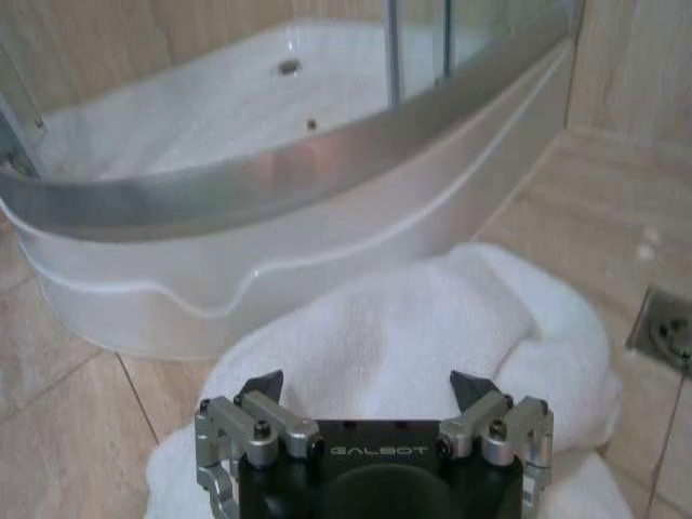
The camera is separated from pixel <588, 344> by 26.4cm.
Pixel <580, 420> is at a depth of 23.1cm.
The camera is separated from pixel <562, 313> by 31.1cm.
